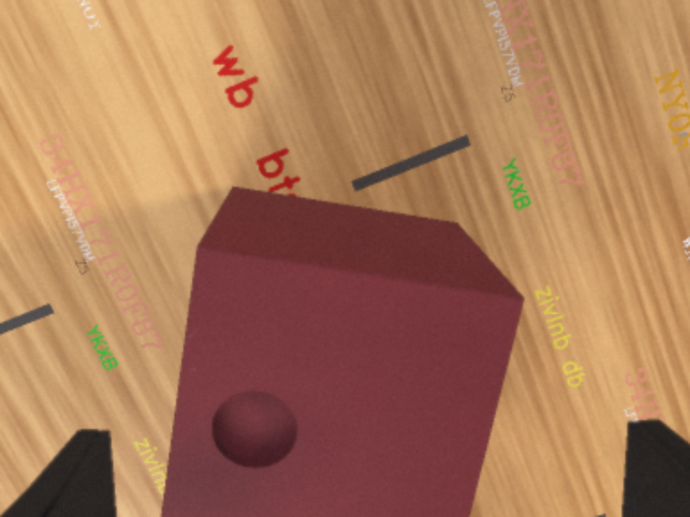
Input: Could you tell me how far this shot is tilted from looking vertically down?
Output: 18°
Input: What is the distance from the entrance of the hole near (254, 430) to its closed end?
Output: 4 mm
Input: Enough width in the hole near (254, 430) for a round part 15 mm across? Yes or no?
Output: yes
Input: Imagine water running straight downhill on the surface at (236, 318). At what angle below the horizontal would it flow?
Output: 0°
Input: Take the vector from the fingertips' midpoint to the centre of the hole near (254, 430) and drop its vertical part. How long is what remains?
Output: 28 mm
